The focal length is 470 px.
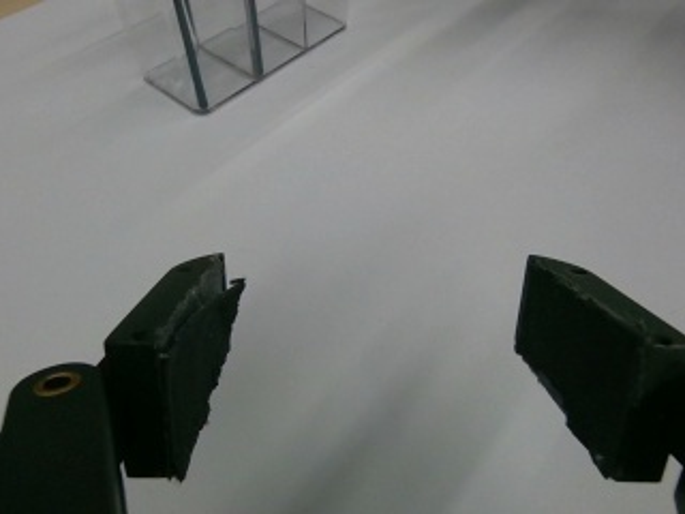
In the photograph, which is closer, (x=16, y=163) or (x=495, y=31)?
(x=16, y=163)

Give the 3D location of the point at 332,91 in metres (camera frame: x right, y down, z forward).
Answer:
(-0.006, -0.098, 0.273)

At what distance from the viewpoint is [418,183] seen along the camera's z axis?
23.2 centimetres

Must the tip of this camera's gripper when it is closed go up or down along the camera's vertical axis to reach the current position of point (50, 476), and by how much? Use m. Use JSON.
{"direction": "down", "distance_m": 0.016}

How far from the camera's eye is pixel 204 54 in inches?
9.28

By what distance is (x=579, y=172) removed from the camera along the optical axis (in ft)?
0.779

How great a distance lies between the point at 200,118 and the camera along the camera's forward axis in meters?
0.258

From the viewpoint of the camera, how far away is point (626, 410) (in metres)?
0.073

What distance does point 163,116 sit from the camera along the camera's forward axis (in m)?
0.259

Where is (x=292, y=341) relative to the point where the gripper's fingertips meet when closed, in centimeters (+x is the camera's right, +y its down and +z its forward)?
(-2.7, 2.6, 6.9)

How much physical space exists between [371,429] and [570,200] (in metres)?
0.148

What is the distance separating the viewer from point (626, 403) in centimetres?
7.3

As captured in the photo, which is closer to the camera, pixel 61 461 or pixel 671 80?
pixel 61 461

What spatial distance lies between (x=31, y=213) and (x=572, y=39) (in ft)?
1.102

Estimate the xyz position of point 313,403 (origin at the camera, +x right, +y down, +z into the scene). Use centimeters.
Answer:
(-1.1, 5.3, 16.9)

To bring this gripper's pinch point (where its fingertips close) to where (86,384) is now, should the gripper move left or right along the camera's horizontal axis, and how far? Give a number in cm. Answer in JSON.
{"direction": "left", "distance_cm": 4.3}

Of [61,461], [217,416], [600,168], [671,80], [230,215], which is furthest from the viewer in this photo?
[671,80]

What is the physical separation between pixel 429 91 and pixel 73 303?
21.7 centimetres

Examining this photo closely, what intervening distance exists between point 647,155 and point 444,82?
11.7 centimetres

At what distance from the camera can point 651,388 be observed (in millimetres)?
71

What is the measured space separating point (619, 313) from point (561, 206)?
0.163 meters

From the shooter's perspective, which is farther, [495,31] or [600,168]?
[495,31]

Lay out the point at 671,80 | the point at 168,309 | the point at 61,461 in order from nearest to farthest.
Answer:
the point at 61,461
the point at 168,309
the point at 671,80

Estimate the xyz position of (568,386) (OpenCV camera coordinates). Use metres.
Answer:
(0.042, 0.024, 0.087)

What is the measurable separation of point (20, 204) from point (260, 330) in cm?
14.1

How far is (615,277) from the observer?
0.202m

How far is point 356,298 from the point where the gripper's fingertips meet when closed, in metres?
0.081
